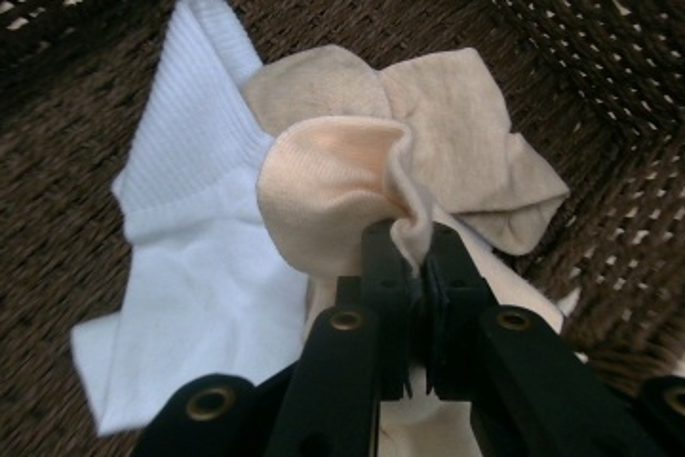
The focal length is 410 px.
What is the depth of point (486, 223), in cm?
21.3
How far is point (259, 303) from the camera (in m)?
0.188
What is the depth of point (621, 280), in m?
0.164
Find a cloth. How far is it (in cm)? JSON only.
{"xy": [491, 181], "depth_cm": 20.4}
